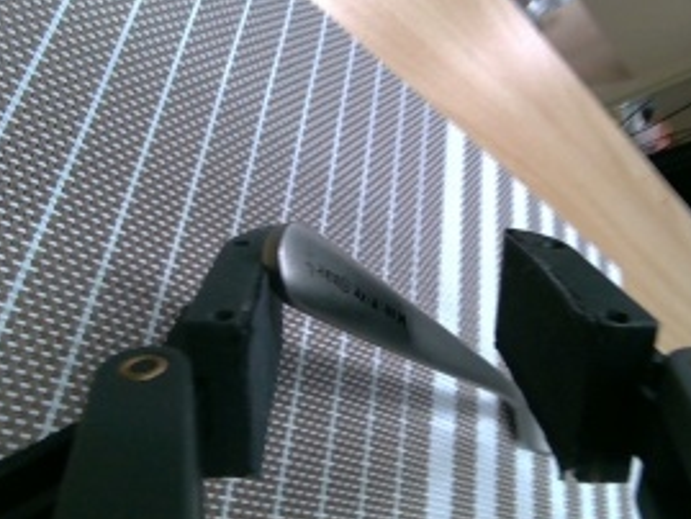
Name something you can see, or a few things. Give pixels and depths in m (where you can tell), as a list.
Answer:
- metal handle (378, 312)
- mat (57, 124): 0.108 m

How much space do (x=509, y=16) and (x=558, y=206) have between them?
102mm

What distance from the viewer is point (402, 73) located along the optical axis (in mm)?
198

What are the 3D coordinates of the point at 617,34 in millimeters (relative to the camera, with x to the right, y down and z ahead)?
(793, -655, 1598)

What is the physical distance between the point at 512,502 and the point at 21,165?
16.8 centimetres

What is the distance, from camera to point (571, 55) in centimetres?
200.0

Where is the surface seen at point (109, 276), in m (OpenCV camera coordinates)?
(-0.046, 0.003, 0.108)

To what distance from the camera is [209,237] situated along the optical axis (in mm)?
126

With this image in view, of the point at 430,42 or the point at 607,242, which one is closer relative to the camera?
the point at 430,42

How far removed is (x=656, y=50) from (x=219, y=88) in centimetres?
184.1

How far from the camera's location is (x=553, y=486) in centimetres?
20.0

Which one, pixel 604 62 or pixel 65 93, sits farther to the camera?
pixel 604 62

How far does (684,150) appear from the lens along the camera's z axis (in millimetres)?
1400

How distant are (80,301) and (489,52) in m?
0.22

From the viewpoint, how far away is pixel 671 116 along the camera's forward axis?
5.977 ft

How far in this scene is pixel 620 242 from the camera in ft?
1.02

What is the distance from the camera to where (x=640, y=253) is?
13.03 inches

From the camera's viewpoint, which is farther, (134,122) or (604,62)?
(604,62)
